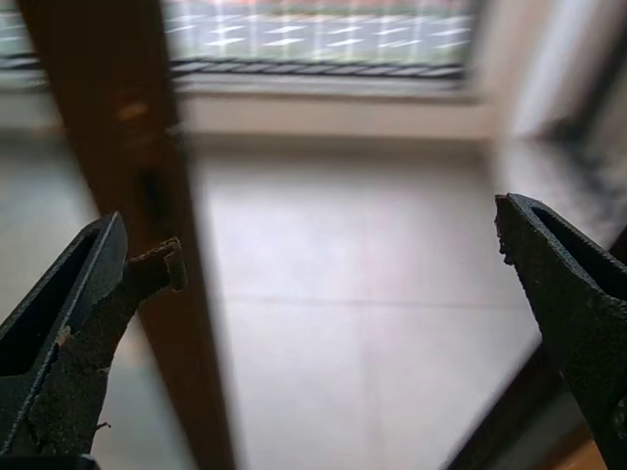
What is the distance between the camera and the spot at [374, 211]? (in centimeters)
192.6cm

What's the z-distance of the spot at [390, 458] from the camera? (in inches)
51.9in

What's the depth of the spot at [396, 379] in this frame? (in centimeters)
147.1cm

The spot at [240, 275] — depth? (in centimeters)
169.6cm

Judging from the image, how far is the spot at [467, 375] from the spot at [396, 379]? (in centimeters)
22.0cm

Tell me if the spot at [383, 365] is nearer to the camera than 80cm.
No

